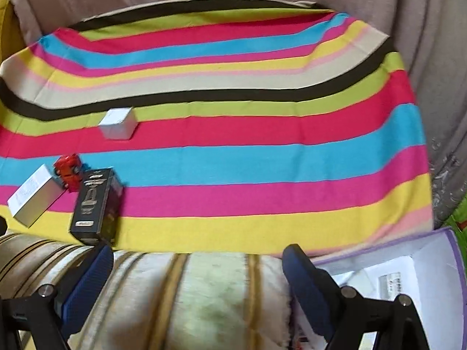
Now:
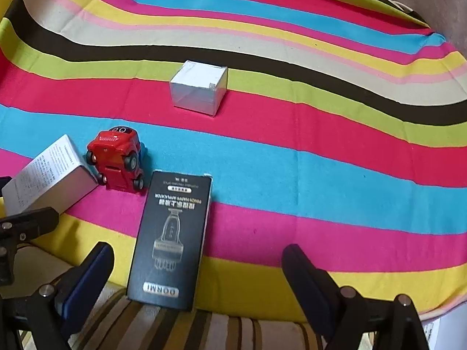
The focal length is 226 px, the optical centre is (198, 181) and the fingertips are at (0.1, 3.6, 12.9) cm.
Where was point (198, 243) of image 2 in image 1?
[103, 198]
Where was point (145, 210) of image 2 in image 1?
[80, 189]
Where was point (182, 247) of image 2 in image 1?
[96, 201]
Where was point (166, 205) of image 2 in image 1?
[89, 185]
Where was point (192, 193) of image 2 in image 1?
[102, 176]
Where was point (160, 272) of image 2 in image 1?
[84, 215]
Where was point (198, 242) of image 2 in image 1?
[103, 197]
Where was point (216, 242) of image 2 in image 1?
[125, 208]
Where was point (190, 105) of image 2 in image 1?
[114, 137]
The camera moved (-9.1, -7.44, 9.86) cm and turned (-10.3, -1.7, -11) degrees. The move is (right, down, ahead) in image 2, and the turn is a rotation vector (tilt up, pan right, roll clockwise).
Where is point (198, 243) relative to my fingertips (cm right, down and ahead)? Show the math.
In image 1: (103, 198)
Lens distortion: small
With the camera's turn undone = (103, 198) rotated by (10.3, 1.7, 11) degrees = (112, 140)
Shift in y = 140 − 243 = -103 px
Pixels from centre = 140 − 181 = -41 px
Depth = (focal length × move down − pixels from centre × move ahead) ÷ shift = (226 × (-7.44) − (-41) × 9.86) ÷ (-103) = (-1681.44 − (-404.26)) ÷ (-103) = -1277.18 ÷ (-103) = 12.4 cm
Right of the camera = (x − centre x) × depth ÷ focal length = (198 − 198) × 12.4 ÷ 226 = 0.0 cm
Down from the camera = (y − centre y) × depth ÷ focal length = (243 − 181) × 12.4 ÷ 226 = 3.4 cm
From the fingertips = (right, down, depth) − fingertips = (0.0, 3.4, 12.4) − (0.1, 3.6, 12.9) = (-0.1, -0.2, -0.5) cm
Between the fingers? yes
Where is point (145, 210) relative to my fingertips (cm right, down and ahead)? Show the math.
In image 1: (80, 189)
Lens distortion: large, but it has little effect on this depth
With the camera's turn undone = (80, 189) rotated by (10.3, 1.7, 11) degrees = (91, 126)
Shift in y = 126 − 210 = -84 px
Pixels from centre = 126 − 181 = -55 px
Depth = (focal length × move down − pixels from centre × move ahead) ÷ shift = (226 × (-7.44) − (-55) × 9.86) ÷ (-84) = (-1681.44 − (-542.3)) ÷ (-84) = -1139.14 ÷ (-84) = 13.6 cm
Right of the camera = (x − centre x) × depth ÷ focal length = (145 − 198) × 13.6 ÷ 226 = -3.2 cm
Down from the camera = (y − centre y) × depth ÷ focal length = (210 − 181) × 13.6 ÷ 226 = 1.7 cm
From the fingertips = (right, down, depth) − fingertips = (-3.2, 1.7, 13.6) − (0.1, 3.6, 12.9) = (-3.3, -1.9, 0.7) cm
Between the fingers? maybe
